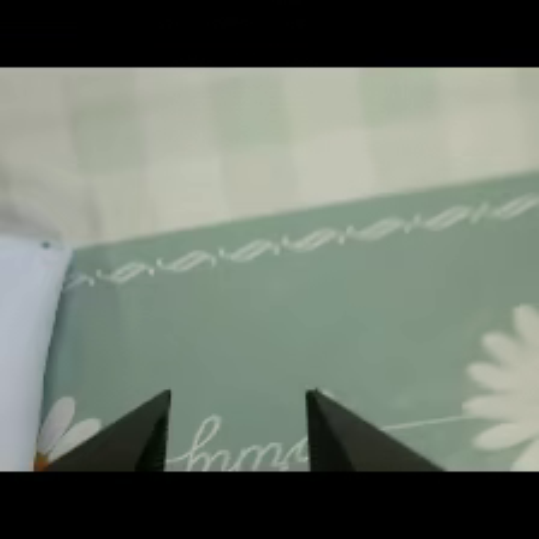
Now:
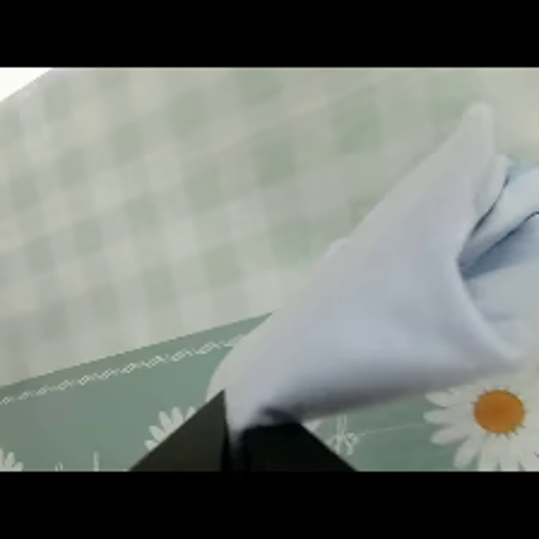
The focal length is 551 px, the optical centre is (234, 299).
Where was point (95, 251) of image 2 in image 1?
out of view
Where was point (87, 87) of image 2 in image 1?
out of view
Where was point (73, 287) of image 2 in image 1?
out of view
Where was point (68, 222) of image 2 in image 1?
out of view
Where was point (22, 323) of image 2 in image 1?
out of view
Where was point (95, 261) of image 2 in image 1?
out of view
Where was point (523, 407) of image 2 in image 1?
out of view
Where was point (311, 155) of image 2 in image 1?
out of view
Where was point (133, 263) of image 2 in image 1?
out of view
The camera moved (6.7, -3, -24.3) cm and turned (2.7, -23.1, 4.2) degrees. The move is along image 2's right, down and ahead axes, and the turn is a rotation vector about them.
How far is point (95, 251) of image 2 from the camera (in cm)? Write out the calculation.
In image 1: out of view, so can't triangulate
Estimated depth ≈ 63.6 cm
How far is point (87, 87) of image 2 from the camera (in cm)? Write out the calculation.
In image 1: out of view, so can't triangulate
Estimated depth ≈ 60.8 cm
